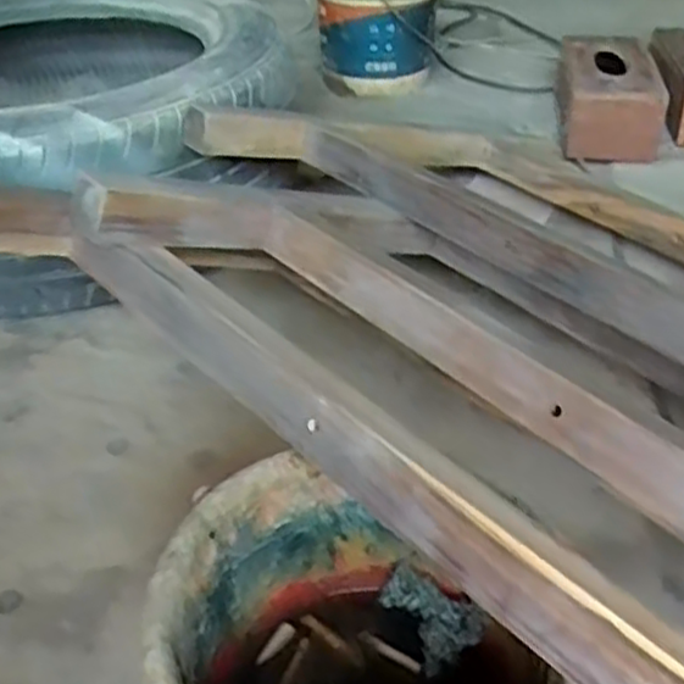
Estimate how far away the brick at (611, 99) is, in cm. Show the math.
Endpoints: (611, 36), (611, 161)
Actual span ≈ 18.8 cm
Span in pixels = 161 - 36 = 125 px
Focal length ≈ 850 px
Distance from the camera = focal length * actual span / span in pixels = 850 * 18.8 / 125 = 127.8 cm
